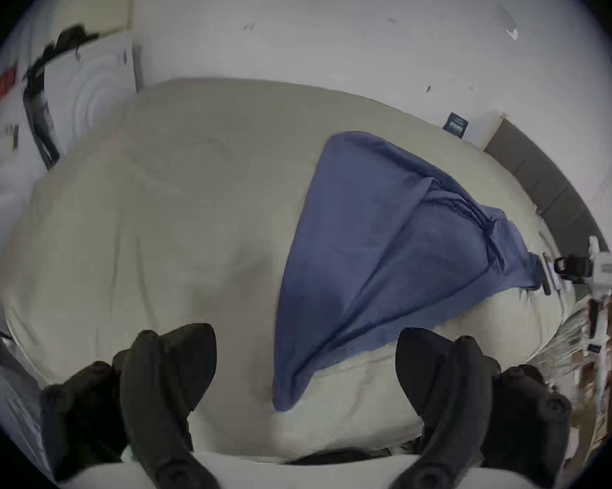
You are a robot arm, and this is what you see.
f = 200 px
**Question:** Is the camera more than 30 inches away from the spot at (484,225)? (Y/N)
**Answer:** N.

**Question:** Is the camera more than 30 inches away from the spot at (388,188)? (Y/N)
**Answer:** N.

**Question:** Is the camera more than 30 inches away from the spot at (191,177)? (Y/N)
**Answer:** N.

